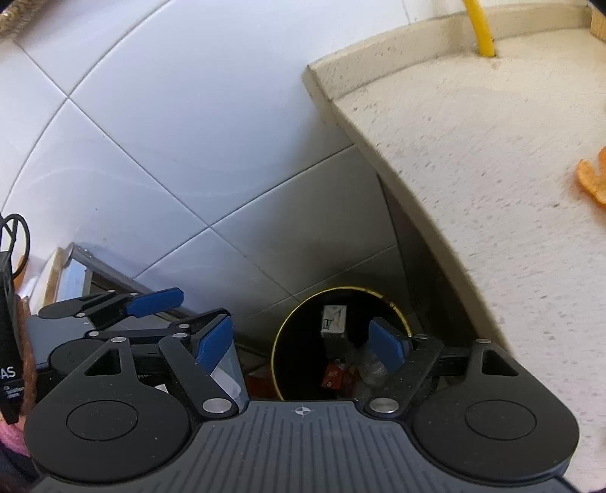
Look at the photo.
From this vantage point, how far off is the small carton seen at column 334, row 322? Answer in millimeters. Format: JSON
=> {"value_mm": 459}
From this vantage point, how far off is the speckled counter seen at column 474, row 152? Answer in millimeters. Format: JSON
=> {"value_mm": 154}
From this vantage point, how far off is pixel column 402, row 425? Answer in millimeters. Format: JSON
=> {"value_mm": 51}
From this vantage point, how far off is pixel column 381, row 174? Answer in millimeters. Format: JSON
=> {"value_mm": 210}
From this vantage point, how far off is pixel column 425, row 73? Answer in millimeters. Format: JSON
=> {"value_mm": 216}
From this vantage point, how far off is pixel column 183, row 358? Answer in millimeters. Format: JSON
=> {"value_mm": 77}
